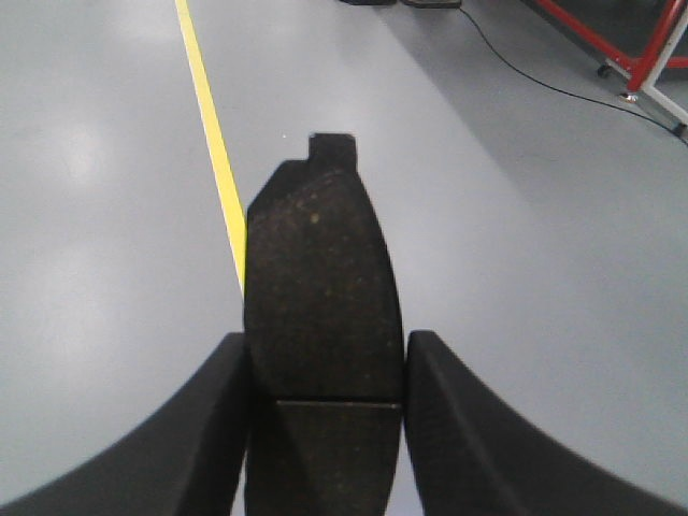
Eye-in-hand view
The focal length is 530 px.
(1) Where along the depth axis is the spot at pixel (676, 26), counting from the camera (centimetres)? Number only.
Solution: 225.6
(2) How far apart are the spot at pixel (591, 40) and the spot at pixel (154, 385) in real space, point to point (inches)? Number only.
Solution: 105.2
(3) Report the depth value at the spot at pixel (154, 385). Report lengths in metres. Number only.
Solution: 1.191
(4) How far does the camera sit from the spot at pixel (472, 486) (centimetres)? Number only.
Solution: 7.2
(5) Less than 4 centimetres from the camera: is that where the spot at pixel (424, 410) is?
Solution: nope
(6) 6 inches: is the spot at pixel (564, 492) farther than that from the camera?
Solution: nope
